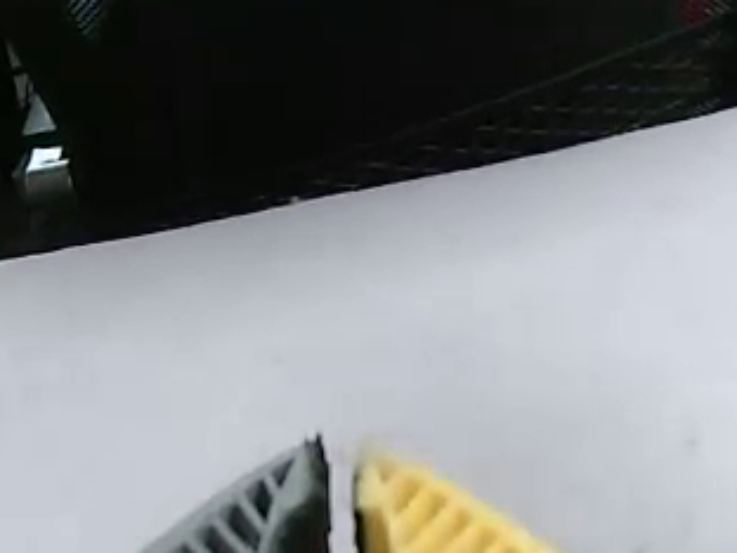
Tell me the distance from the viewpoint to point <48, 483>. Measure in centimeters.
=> Depth: 35.8 cm.
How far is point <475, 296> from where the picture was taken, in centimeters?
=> Close to 39.7 cm.
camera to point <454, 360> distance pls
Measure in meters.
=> That's 0.374 m.
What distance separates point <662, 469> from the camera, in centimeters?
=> Approximately 32.6 cm.
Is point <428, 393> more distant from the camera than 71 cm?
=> nope
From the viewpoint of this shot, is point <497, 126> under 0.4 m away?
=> nope
